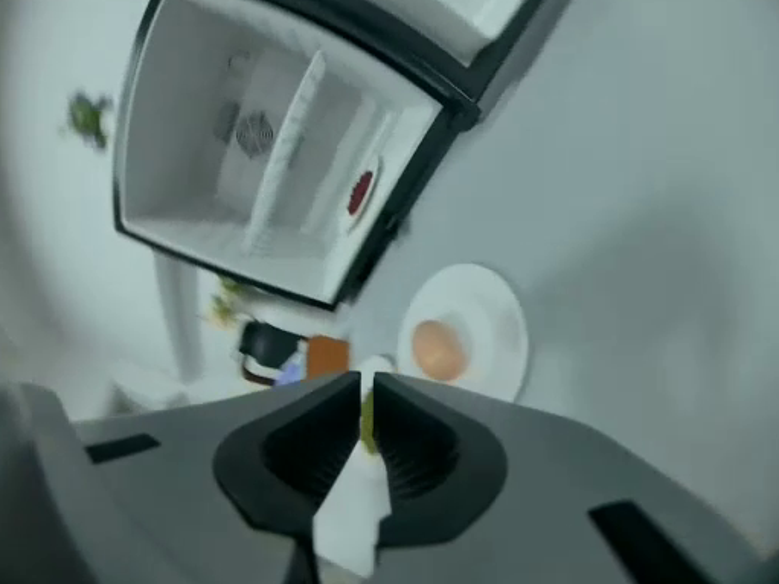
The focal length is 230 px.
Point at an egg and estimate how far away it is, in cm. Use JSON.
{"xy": [439, 356], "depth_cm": 16.8}
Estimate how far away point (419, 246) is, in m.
0.312
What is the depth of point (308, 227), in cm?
56.5
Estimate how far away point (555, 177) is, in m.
0.151
